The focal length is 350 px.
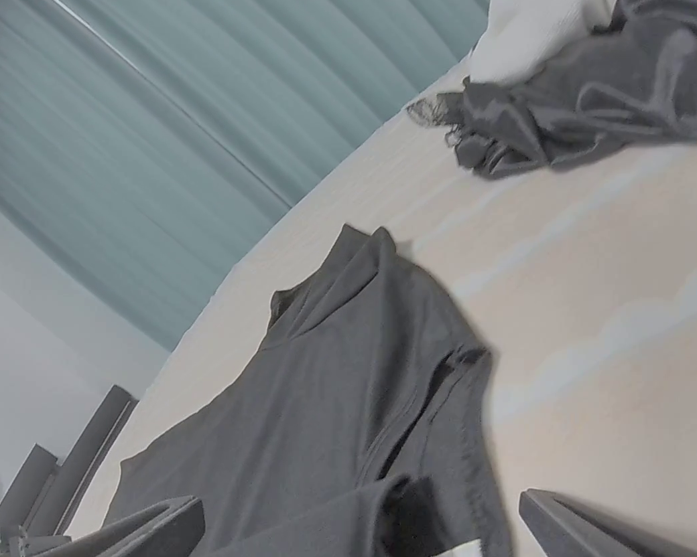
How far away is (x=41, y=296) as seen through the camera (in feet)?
6.337

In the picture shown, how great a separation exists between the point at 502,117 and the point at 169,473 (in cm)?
43.4

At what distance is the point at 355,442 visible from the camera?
0.483ft

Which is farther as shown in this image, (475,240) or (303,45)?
(303,45)

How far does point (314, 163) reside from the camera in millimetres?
1570

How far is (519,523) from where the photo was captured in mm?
77

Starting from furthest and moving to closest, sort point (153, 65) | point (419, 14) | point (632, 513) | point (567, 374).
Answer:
point (153, 65), point (419, 14), point (567, 374), point (632, 513)

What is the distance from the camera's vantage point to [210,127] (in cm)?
152.9

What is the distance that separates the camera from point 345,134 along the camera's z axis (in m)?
1.479

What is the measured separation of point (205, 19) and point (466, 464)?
5.827 ft

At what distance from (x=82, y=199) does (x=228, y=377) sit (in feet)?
6.997

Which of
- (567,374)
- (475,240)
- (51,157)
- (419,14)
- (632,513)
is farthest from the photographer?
(51,157)

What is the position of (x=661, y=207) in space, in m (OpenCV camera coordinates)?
(0.127, -0.033, 0.112)

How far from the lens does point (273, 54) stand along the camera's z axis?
1.329m

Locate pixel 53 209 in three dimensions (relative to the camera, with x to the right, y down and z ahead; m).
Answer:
(-1.894, -0.507, 1.842)

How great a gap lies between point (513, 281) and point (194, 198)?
1.865 meters

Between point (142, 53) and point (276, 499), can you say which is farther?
point (142, 53)

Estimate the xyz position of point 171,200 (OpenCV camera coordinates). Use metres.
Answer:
(-0.946, -0.438, 1.759)

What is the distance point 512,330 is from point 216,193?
70.81 inches

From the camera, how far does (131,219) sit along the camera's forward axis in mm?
1851

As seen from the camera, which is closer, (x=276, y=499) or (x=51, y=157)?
(x=276, y=499)

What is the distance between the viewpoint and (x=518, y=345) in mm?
125

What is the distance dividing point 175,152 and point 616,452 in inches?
75.89
